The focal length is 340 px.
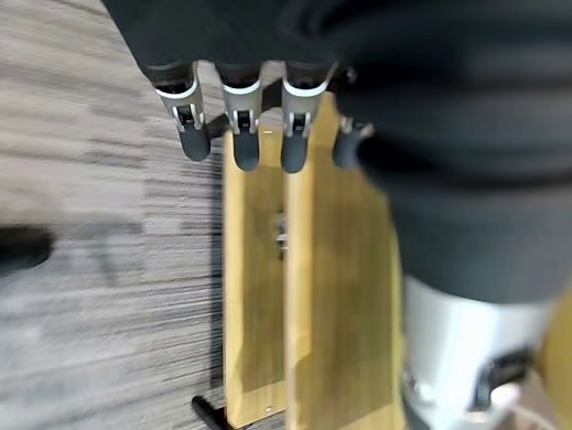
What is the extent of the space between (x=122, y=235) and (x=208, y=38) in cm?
58.0

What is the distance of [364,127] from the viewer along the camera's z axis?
0.10 meters

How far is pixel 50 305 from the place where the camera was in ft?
1.74

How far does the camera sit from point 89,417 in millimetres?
553

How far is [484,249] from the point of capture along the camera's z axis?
0.07 metres

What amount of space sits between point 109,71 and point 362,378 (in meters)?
0.63

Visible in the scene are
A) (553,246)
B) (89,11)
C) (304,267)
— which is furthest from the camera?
(89,11)

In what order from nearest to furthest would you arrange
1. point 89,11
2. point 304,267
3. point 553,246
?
point 553,246 → point 304,267 → point 89,11

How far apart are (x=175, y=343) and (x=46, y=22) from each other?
55.7cm

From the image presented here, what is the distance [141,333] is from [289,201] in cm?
36.7

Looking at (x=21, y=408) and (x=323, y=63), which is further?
(x=21, y=408)

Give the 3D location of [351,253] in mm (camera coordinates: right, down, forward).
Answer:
(97, 56, 506)

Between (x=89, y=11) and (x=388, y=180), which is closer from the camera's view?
(x=388, y=180)

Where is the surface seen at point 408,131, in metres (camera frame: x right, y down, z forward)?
(0.022, -0.015, 0.061)

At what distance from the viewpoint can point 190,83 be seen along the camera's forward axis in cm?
12.2

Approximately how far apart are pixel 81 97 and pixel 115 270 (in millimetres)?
281

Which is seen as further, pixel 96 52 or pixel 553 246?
pixel 96 52

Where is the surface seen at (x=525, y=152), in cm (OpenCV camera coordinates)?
(3.8, -1.0, 5.4)

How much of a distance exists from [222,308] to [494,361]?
64.3cm

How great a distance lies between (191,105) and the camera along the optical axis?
137 mm

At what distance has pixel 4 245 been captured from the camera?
0.50m

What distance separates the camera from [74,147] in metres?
0.55

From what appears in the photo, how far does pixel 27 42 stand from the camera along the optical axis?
0.52 metres
